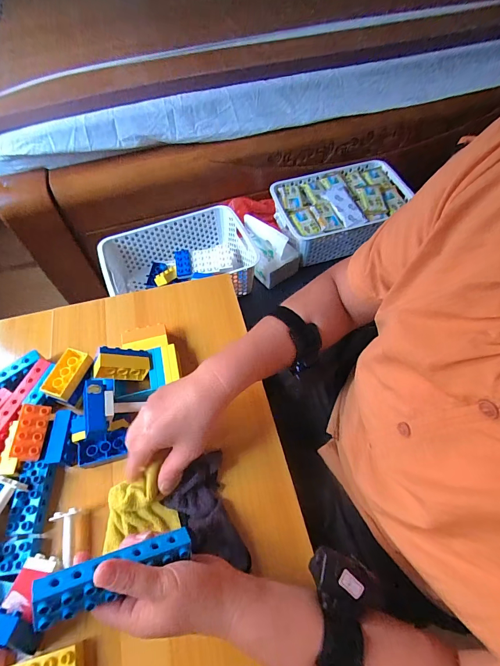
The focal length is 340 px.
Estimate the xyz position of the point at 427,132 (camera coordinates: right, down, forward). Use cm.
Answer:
(49.0, -55.4, 93.9)

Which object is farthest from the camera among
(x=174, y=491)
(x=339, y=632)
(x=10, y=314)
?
(x=10, y=314)

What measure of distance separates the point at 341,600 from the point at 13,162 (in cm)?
97.1

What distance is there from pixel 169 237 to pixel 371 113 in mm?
608

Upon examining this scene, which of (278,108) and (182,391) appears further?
(278,108)

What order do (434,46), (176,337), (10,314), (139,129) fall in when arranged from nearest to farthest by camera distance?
1. (176,337)
2. (139,129)
3. (434,46)
4. (10,314)

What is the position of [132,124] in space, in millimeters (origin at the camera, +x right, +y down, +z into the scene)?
(-261, -464, 755)

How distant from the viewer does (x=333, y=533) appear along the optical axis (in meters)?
0.43

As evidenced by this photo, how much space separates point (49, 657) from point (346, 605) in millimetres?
287

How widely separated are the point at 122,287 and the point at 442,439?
72.7cm

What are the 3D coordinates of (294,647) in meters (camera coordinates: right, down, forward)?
(0.037, 0.264, 0.286)

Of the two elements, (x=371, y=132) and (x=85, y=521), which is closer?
(x=85, y=521)

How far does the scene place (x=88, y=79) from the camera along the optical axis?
0.79m

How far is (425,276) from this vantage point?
0.29m

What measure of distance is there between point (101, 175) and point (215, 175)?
0.26 m

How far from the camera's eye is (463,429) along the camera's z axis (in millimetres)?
254

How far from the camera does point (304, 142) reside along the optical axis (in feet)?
2.82

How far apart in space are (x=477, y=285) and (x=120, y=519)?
0.42 metres

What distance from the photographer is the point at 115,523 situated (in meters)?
0.39

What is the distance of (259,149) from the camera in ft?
2.76

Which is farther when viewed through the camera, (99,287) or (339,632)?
(99,287)

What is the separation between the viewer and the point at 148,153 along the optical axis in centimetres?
81.1

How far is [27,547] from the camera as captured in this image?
1.223ft
